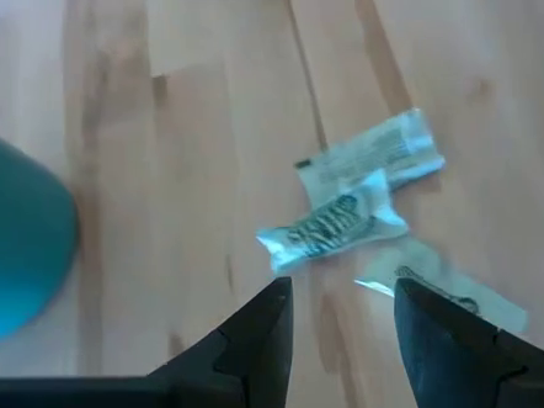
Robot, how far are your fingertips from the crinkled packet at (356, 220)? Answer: 0.063 meters.
